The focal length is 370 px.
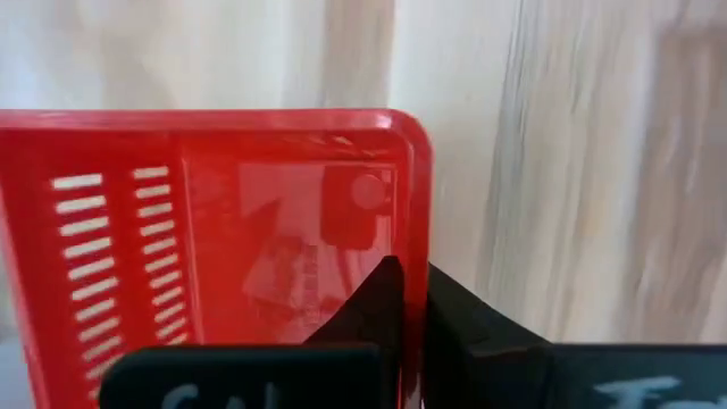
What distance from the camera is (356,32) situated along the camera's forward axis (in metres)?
0.155

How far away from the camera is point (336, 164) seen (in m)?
0.160

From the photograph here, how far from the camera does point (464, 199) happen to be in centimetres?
15.8

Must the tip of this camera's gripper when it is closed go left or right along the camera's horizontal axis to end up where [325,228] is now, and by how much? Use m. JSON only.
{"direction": "left", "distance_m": 0.029}

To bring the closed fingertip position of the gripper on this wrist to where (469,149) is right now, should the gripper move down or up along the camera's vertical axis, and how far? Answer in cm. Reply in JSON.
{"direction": "up", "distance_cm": 4.4}

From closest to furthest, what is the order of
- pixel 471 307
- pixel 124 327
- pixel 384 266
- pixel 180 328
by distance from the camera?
pixel 471 307, pixel 384 266, pixel 124 327, pixel 180 328

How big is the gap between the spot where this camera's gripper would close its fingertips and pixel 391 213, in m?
0.053

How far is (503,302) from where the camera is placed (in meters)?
0.161

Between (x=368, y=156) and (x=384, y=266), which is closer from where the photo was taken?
(x=384, y=266)

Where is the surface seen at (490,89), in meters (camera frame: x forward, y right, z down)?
(0.149, 0.050, -0.048)

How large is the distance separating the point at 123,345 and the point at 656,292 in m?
0.214

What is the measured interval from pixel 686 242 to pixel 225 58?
209mm

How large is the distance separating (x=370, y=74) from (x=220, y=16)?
0.244 ft

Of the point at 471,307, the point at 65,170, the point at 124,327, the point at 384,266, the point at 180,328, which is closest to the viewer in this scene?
the point at 471,307

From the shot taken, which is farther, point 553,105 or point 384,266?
point 553,105

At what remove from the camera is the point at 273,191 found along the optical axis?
0.544 feet

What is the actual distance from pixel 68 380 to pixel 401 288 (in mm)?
122

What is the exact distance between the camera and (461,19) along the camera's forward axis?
5.78 inches

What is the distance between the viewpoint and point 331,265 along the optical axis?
0.552 feet

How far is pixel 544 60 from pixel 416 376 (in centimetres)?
12.8

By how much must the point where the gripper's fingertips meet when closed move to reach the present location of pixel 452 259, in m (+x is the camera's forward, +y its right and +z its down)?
(0.053, 0.028, 0.004)

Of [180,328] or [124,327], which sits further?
[180,328]

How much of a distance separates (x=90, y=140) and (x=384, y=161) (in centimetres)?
10.8

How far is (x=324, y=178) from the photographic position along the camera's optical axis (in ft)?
0.531

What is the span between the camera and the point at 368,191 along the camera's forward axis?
0.525 ft

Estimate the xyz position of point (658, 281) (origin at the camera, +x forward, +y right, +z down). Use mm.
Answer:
(148, 118, 30)

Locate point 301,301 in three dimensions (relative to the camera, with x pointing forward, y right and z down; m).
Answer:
(0.173, -0.031, 0.044)
